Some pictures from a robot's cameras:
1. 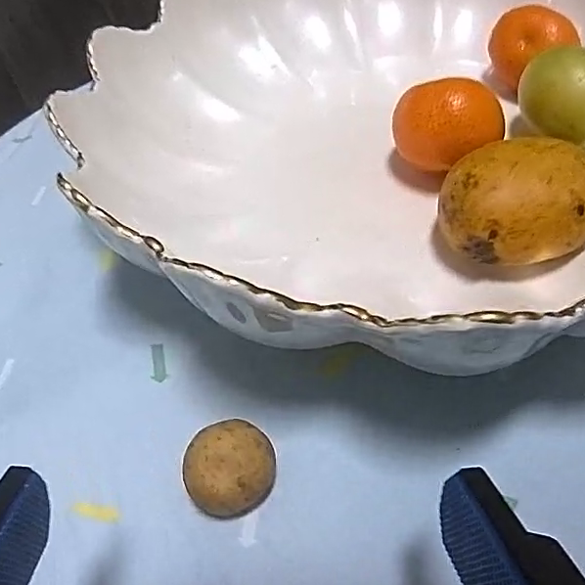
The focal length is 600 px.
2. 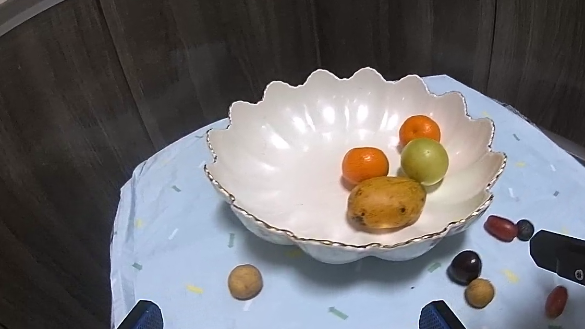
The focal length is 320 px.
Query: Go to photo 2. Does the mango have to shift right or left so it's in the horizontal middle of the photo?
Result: left
